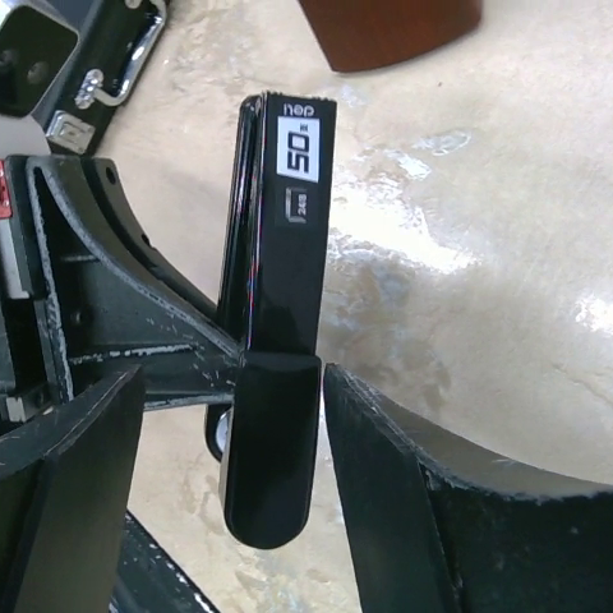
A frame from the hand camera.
tool tip to the brown metronome located at (363,35), distance please Distance is 24.3 cm.
